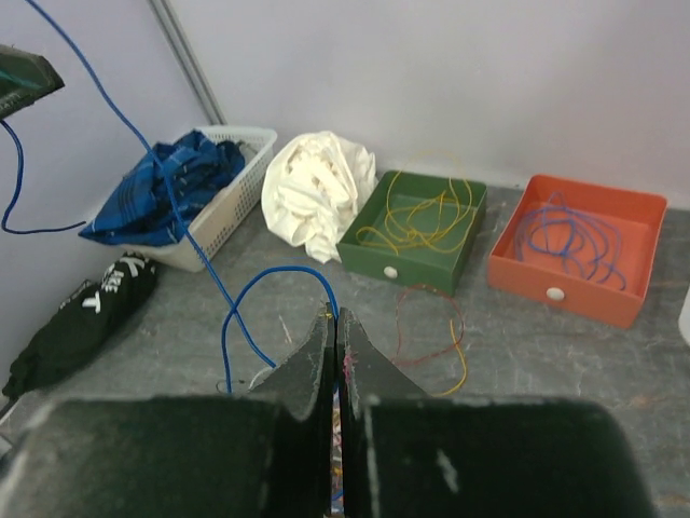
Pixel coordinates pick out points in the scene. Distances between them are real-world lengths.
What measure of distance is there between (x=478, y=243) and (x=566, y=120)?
8.99 inches

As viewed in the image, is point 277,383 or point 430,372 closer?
point 277,383

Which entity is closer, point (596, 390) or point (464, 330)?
point (596, 390)

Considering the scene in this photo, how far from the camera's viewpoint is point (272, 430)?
3.5 cm

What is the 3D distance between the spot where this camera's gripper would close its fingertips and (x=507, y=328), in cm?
48.3

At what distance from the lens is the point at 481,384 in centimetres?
52.9

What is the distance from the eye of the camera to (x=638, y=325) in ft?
1.75

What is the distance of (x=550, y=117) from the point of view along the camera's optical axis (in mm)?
647

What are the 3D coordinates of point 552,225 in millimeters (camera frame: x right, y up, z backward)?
(332, 56, -665)

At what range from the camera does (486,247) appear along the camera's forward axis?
66.8cm

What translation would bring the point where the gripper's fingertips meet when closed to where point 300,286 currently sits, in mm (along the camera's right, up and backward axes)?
(-69, -23, -553)

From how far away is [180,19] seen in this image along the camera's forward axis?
0.83 meters

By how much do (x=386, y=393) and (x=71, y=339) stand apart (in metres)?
0.76

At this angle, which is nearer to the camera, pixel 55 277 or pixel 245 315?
pixel 245 315

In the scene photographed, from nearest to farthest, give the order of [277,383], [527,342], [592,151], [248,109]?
[277,383] < [527,342] < [592,151] < [248,109]

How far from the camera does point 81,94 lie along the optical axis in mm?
745

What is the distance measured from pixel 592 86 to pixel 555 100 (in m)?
0.05

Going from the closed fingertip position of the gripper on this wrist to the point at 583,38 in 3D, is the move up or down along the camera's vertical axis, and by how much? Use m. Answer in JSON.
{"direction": "up", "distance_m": 0.313}

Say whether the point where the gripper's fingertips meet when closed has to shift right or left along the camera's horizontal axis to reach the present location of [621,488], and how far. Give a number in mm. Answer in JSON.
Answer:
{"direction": "right", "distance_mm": 22}

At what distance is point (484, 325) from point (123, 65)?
80.0 centimetres

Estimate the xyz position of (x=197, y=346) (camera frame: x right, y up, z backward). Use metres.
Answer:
(-0.231, -0.138, -0.668)

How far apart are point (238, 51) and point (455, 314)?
654 millimetres

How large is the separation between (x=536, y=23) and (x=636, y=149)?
24.4 cm

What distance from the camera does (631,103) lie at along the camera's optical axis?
58.2 centimetres

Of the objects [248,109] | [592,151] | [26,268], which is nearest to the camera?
[592,151]

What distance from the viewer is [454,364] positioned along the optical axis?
1.816ft

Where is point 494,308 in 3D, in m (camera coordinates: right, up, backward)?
(0.214, -0.068, -0.595)
